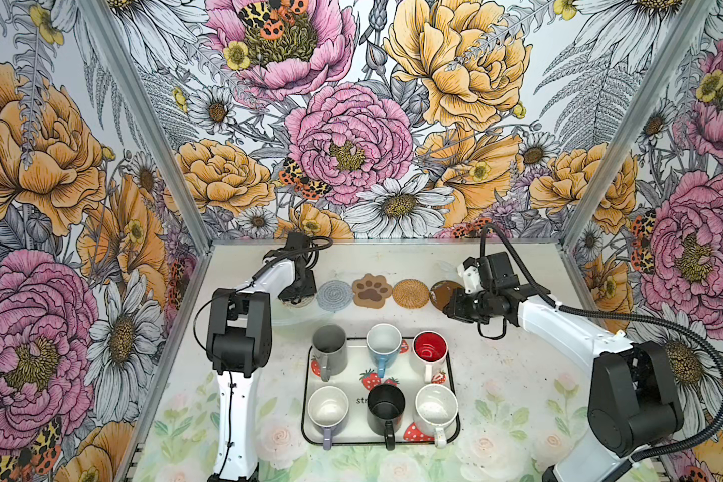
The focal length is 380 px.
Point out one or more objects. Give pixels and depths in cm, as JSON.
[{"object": "cork paw print coaster", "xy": [368, 291], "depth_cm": 111.7}, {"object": "grey woven round coaster", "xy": [333, 295], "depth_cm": 110.0}, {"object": "scratched brown wooden round coaster", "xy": [441, 291], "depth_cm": 112.0}, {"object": "woven rattan round coaster", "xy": [412, 294], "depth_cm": 111.1}, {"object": "black mug", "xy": [385, 403], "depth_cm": 88.0}, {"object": "grey mug", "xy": [329, 341], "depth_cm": 88.6}]
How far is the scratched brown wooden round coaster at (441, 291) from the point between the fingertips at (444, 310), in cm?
19.5
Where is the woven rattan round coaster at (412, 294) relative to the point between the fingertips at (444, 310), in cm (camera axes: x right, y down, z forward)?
-5.8, -3.0, 18.0
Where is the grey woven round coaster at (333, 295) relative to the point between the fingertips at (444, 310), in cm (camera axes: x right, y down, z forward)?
-28.8, -2.6, 16.9
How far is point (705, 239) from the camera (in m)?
0.776
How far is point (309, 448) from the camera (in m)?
0.830
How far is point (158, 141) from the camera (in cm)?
98.1
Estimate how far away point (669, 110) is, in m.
0.868
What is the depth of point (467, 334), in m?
1.028
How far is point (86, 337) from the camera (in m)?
0.759
